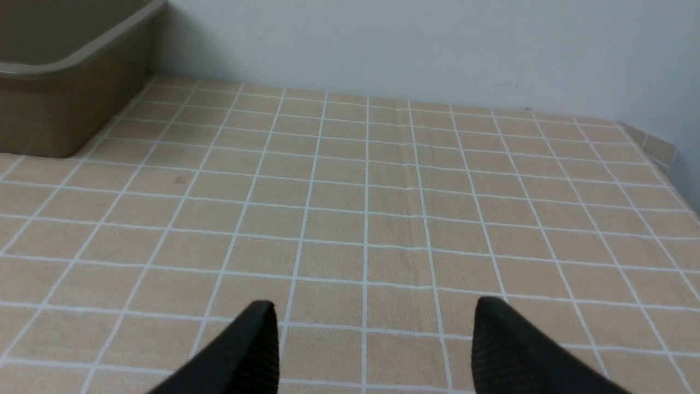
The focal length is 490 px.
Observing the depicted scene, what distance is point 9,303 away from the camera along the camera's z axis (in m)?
0.290

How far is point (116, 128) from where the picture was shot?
0.461 m

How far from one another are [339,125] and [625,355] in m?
0.326

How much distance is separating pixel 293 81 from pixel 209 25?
0.105m

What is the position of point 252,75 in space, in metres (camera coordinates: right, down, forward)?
(-0.124, -0.149, 0.568)

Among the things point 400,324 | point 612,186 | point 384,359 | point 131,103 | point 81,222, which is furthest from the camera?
point 131,103

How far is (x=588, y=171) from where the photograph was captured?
479mm

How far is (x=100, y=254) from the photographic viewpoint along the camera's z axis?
329 mm

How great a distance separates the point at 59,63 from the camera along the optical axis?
35.4 centimetres

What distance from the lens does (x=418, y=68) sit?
0.556 metres

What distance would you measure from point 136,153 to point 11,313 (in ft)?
0.596

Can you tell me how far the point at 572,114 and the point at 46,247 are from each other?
53.5 centimetres

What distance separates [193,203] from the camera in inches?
15.08

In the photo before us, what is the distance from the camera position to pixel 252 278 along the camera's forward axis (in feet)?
1.062

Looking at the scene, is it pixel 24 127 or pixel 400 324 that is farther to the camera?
pixel 24 127

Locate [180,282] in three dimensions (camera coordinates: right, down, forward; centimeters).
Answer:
(-11.4, 4.8, 31.5)

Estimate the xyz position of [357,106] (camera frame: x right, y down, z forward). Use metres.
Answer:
(-0.003, -0.110, 0.550)

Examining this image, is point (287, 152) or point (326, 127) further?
point (326, 127)

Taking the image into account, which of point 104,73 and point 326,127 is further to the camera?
point 326,127

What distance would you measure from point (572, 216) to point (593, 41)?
0.746 feet

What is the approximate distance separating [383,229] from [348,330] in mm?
104

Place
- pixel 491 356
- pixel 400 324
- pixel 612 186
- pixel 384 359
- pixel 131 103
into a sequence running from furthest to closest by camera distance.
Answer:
pixel 131 103, pixel 612 186, pixel 400 324, pixel 384 359, pixel 491 356

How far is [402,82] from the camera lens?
0.565 metres
